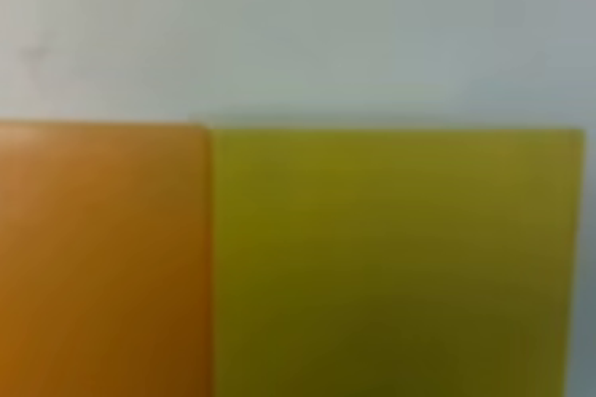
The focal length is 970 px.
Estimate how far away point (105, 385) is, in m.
0.100
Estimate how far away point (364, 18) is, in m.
0.136
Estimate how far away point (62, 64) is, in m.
0.129
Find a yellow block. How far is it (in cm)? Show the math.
Pixel: (394, 267)
Opposite edges: (215, 314), (568, 314)
Size in the image = 568 - 215 = 353 px
Physical size ≈ 3.9 cm
Depth = focal length * physical size / size in the image = 970 * 3.9 / 353 = 10.7 cm
